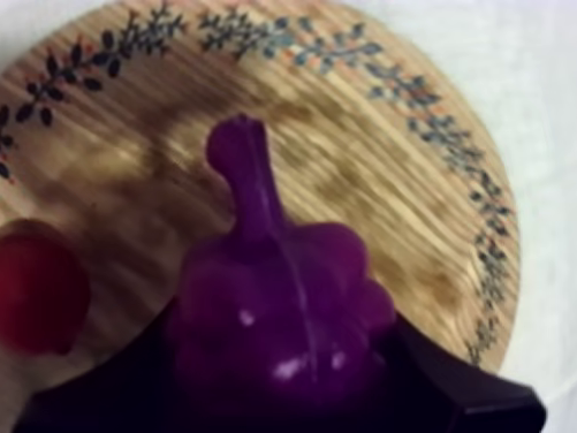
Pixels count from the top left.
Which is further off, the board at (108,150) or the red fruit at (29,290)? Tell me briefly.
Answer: I think the board.
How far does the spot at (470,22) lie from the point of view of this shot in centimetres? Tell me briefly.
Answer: It's about 21.6cm away.
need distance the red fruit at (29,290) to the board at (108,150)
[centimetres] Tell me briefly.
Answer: Around 6.9cm.
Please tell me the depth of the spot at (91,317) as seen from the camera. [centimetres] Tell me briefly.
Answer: That's 18.9cm.
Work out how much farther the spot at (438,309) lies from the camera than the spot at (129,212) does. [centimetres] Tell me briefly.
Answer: 4.7cm.
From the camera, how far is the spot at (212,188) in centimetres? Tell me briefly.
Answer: Maybe 19.4cm.
